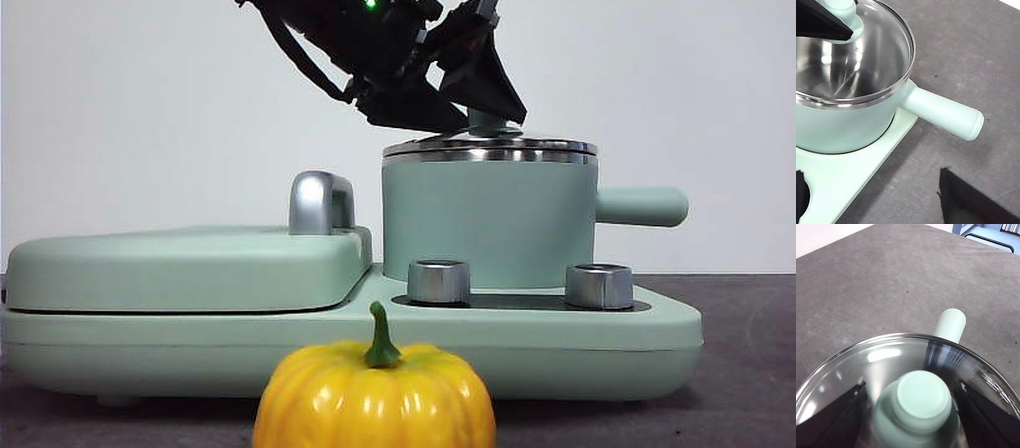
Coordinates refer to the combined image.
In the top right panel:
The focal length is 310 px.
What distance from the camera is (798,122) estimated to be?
270mm

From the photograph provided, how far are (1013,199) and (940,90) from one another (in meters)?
0.182

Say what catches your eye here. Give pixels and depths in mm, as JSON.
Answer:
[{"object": "lid", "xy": [873, 33], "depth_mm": 319}]

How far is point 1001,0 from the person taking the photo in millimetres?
673

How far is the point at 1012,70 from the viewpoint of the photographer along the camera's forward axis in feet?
1.791

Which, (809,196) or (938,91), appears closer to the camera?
(809,196)

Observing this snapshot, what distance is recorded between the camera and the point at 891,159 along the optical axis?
1.282 feet

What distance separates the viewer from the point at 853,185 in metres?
0.301

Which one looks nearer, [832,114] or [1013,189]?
[832,114]

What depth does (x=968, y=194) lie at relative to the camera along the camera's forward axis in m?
0.100

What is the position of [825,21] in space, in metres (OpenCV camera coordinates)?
(-0.065, -0.072, 0.236)

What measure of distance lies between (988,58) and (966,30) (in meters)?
0.076

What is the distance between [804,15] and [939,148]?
0.843 feet

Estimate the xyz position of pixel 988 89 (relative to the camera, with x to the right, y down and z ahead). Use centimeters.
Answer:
(12.6, -3.6, 50.6)

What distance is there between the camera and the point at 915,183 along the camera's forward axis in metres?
0.379

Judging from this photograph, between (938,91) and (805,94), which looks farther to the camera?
(938,91)

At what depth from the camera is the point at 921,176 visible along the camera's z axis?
1.269 ft

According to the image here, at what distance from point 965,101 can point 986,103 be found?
0.033 m
